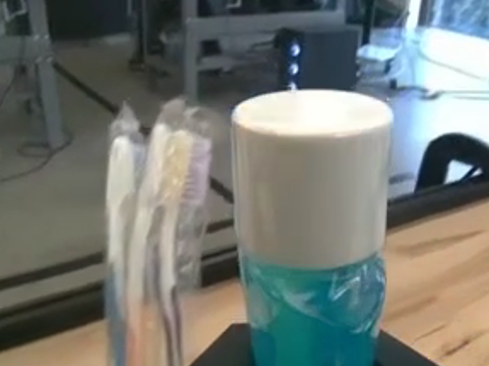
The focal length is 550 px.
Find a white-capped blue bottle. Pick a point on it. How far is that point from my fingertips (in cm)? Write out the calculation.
Where the fingertips would meet: pixel (305, 345), depth ≈ 11.0 cm
White-capped blue bottle: pixel (309, 133), depth ≈ 6.6 cm
Ahead = object depth - fingertip depth = 6.6 - 11.0 = -4.4 cm
Right of the fingertips ≈ -0.3 cm
Down from the fingertips ≈ -3.3 cm
Total distance = √(ahead² + right² + down²) = √((-4.4)² + (-0.3)² + (-3.3)²) = 5.5 cm
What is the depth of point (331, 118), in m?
0.070
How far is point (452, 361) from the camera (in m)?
0.363
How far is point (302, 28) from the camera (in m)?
3.446
